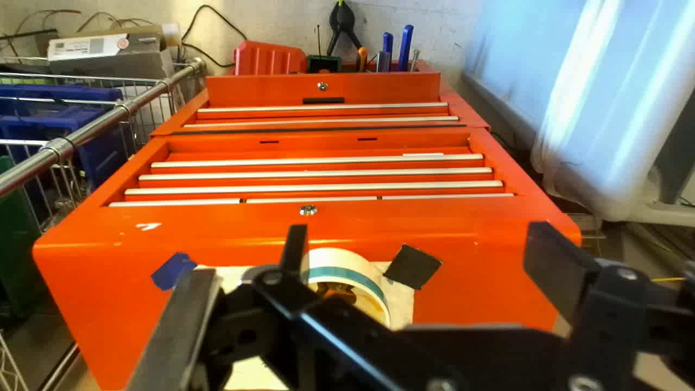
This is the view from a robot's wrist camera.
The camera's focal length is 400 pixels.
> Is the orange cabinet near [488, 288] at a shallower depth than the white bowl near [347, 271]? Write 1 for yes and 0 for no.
0
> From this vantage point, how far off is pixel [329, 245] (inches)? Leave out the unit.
16.9
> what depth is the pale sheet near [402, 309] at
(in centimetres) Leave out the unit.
46.9
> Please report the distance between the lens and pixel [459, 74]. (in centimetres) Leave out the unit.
129.5
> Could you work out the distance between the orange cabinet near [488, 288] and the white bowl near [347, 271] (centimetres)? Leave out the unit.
18.0
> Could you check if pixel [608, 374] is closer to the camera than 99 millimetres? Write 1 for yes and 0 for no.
1
